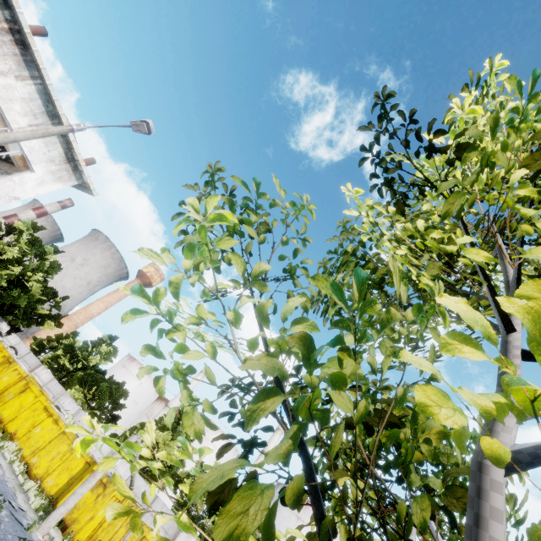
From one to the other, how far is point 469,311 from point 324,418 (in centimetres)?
75

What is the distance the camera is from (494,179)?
2.38 meters

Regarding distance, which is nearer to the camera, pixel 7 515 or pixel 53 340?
pixel 7 515

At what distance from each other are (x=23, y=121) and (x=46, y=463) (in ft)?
61.2

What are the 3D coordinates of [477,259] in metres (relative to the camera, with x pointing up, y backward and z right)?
(0.10, -2.29, 1.75)

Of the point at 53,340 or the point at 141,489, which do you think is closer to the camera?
the point at 141,489

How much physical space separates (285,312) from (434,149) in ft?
8.65

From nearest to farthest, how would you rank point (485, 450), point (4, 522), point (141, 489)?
point (485, 450)
point (4, 522)
point (141, 489)

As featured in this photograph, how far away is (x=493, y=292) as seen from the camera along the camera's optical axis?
260cm

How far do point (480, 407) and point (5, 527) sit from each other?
16108 millimetres

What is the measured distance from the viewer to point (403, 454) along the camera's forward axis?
151 centimetres

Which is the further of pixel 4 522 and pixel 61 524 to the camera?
pixel 61 524

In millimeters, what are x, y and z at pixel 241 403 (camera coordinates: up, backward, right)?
(-862, -1752, -189)

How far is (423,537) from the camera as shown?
2.01 m

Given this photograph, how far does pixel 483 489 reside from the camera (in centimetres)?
158

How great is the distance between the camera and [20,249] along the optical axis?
2502 cm

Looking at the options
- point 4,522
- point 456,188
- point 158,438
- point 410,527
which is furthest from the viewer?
point 158,438

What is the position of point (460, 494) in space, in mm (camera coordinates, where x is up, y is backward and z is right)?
(-1684, -2029, 1424)

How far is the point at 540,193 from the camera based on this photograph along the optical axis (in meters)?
2.71

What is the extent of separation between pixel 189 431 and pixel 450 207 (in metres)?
2.73

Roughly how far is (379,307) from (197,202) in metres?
1.14

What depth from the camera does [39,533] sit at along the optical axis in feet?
37.3

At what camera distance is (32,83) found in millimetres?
11648
